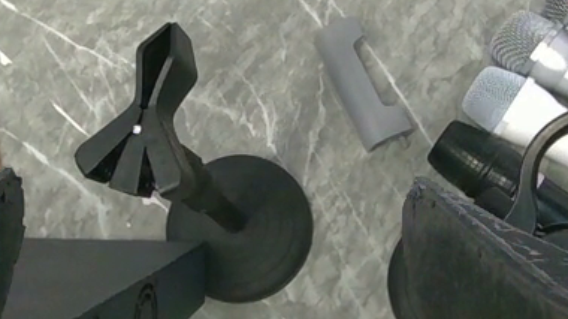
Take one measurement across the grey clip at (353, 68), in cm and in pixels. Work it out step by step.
Actual size ≈ 10.6 cm
Opposite edges: (330, 23), (390, 139)
Apparent size = √((390 − 330)² + (139 − 23)²) = 131 px
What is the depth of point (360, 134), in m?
0.49
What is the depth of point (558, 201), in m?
0.42
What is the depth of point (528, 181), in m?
0.23
